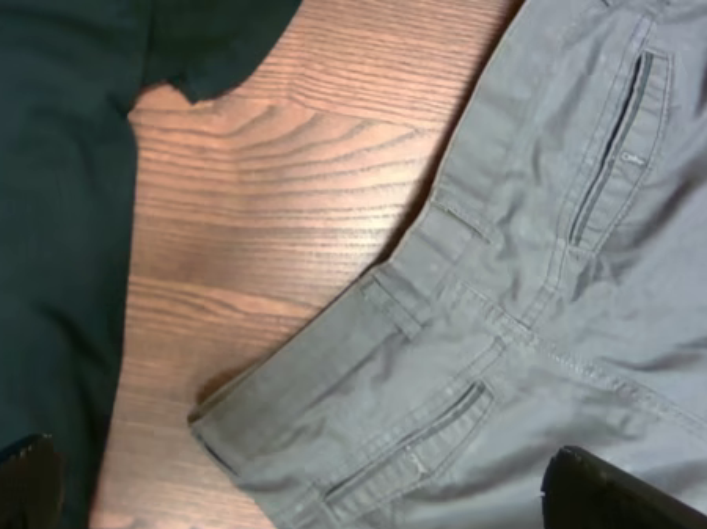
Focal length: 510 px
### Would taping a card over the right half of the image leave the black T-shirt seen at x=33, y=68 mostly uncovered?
yes

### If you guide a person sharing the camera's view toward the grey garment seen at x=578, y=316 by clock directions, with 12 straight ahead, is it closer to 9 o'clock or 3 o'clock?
3 o'clock

